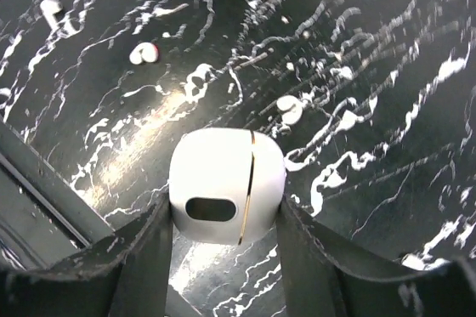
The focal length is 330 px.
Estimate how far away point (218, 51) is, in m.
0.350
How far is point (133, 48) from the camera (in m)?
0.360
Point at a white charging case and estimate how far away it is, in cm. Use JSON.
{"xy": [227, 172], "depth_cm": 12.0}
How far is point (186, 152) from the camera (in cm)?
12.4
